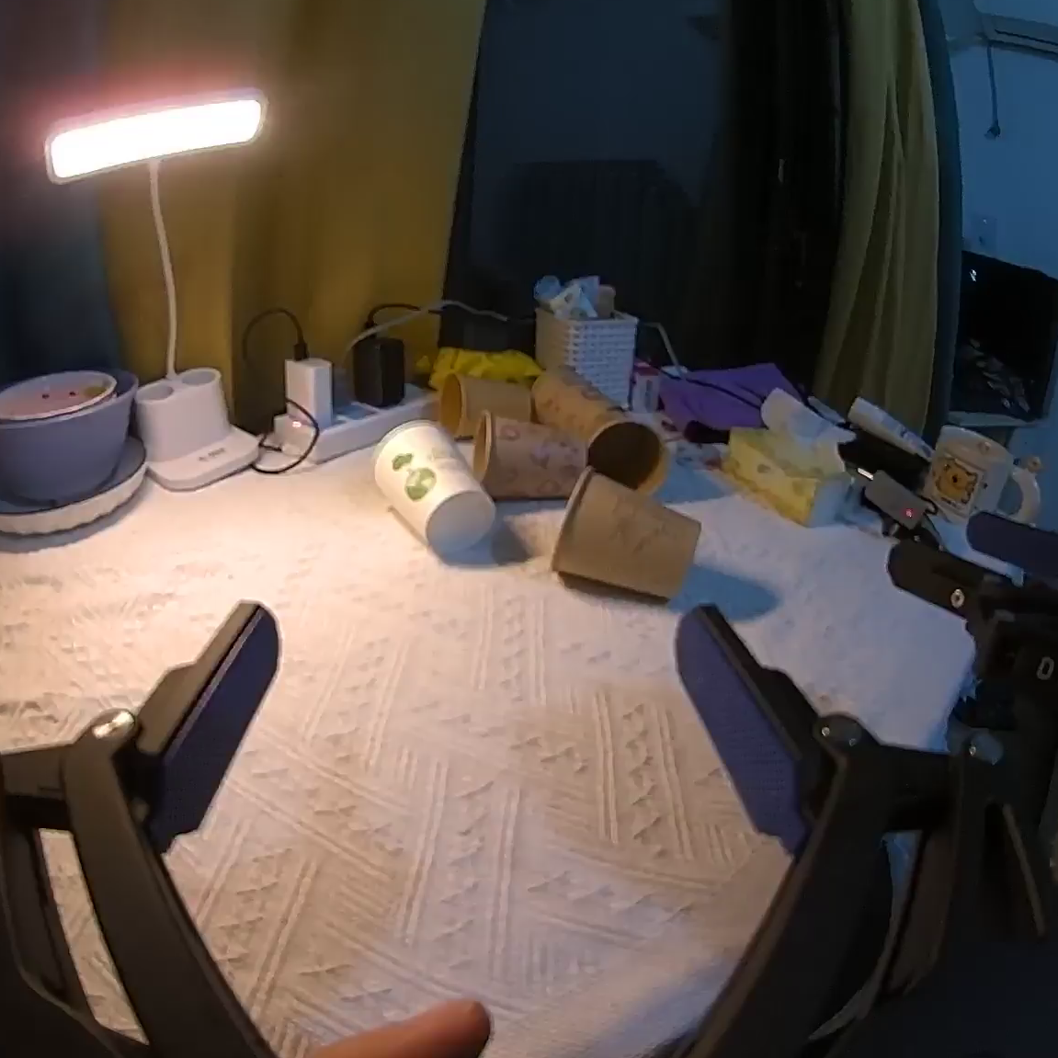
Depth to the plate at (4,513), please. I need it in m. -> Roughly 0.313 m.
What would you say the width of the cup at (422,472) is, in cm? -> Close to 5.9 cm.
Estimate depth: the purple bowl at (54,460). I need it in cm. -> Estimated at 33.8 cm.
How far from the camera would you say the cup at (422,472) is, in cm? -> Its depth is about 38.1 cm.
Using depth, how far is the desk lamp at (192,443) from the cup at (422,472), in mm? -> Close to 242 mm.
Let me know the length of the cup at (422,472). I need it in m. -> It's about 0.102 m long.
